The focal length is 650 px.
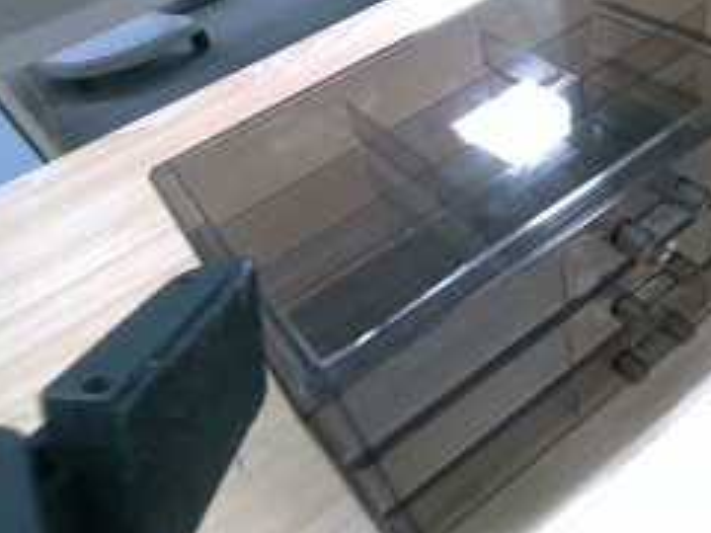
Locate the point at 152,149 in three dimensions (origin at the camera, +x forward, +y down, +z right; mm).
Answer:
(454, -79, -134)

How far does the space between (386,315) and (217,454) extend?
87 millimetres

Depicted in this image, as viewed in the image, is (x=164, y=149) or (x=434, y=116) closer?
(x=434, y=116)

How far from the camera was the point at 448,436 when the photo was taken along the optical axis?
0.631 ft

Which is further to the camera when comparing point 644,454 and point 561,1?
point 561,1

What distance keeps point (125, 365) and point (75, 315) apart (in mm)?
313

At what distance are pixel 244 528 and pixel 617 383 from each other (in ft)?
0.497

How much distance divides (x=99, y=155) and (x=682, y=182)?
397 mm

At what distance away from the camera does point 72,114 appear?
1775 millimetres

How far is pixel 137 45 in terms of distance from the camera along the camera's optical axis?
1.808 m

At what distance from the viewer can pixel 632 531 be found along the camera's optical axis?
208 mm

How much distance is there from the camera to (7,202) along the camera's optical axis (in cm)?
45.6

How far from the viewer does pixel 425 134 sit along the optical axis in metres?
0.258

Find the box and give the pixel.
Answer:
(493, 176)

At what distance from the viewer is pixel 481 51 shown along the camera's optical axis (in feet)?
0.908

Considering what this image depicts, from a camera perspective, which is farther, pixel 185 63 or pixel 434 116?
pixel 185 63

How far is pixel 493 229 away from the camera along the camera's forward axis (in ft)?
0.600

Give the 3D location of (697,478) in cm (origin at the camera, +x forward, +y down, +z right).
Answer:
(21.2, 7.5, 12.0)
